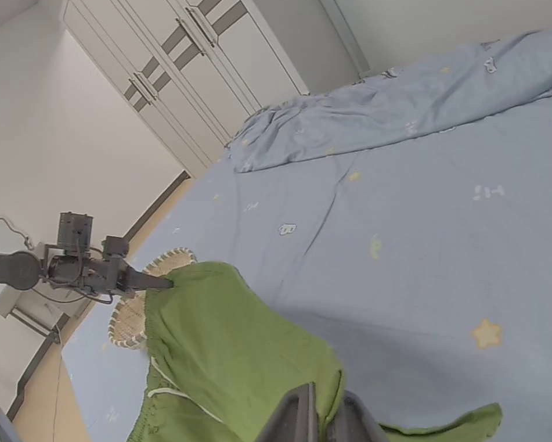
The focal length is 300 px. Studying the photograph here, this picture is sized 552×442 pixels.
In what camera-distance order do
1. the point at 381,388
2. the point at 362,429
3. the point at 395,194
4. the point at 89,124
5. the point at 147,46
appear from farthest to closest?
1. the point at 89,124
2. the point at 147,46
3. the point at 395,194
4. the point at 381,388
5. the point at 362,429

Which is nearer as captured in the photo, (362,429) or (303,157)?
(362,429)

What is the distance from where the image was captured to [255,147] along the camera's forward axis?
1.123 metres

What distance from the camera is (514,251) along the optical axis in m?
0.308

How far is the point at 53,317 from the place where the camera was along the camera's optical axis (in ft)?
9.902

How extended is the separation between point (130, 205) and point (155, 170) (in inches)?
21.68

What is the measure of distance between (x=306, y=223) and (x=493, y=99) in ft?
1.580

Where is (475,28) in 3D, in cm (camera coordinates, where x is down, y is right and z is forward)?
(-93.7, 91.4, 110.9)

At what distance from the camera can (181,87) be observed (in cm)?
180.5

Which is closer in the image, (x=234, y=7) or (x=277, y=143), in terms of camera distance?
(x=277, y=143)

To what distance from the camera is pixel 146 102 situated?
6.989ft

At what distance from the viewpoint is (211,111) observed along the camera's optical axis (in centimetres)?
184.9

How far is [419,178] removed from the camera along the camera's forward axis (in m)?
0.521

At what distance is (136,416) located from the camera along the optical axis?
1.641ft

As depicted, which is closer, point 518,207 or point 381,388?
point 381,388

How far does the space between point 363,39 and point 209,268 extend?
5.327 ft

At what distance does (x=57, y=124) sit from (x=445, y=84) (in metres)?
3.919

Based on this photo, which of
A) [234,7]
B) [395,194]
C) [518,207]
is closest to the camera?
[518,207]

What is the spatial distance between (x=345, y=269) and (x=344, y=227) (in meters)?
0.104

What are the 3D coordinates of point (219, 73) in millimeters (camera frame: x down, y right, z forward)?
(-800, -322, 1570)

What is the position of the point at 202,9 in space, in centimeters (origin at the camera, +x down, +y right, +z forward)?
(-101.3, -37.4, 129.2)

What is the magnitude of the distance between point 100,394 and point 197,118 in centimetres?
173.0

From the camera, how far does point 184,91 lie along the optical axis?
1824mm
